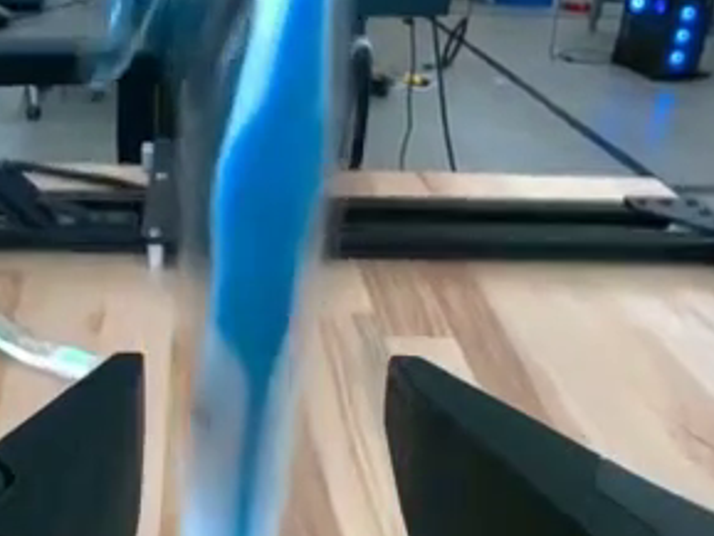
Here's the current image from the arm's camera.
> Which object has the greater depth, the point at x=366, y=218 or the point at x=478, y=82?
the point at x=478, y=82
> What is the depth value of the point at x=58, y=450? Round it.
Approximately 7 cm.
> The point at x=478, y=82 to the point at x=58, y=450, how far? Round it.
About 458 cm.
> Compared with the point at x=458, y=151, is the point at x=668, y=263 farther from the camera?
No
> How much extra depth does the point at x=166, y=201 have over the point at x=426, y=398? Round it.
50 cm, approximately.
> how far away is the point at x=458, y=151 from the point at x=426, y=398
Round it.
348 cm
